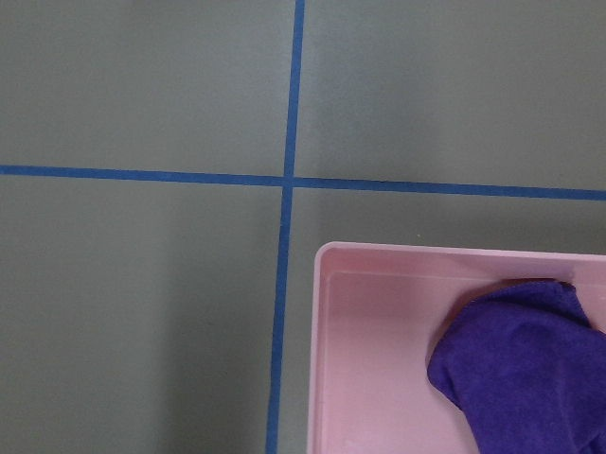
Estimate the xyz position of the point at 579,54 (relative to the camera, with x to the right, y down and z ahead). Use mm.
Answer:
(281, -175, 445)

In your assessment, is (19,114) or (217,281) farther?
(19,114)

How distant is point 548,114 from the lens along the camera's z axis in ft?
1.421

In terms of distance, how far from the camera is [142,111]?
45.0 centimetres

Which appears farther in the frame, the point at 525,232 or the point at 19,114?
the point at 19,114

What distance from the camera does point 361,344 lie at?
394mm

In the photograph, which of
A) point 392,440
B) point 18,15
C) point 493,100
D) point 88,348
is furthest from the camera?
point 18,15

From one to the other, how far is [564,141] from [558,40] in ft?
0.364

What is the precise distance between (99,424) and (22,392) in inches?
3.14

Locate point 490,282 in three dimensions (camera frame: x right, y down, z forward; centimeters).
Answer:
(17.0, 5.2, 39.9)

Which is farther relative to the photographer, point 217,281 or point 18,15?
point 18,15

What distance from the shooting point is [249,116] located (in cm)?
44.5

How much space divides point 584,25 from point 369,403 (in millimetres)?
438

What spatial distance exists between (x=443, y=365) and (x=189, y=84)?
0.363 metres

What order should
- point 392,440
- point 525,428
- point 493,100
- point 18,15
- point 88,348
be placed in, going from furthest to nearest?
point 18,15, point 493,100, point 88,348, point 392,440, point 525,428

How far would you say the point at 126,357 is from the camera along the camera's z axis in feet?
1.317

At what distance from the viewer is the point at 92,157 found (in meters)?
0.443

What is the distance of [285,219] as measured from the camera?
422 millimetres

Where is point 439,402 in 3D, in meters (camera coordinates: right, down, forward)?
(0.119, 0.155, 0.383)

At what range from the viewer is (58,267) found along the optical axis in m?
0.422

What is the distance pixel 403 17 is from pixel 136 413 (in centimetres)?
46.9

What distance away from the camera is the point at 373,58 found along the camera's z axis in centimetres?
45.2

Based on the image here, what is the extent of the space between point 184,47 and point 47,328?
1.022ft
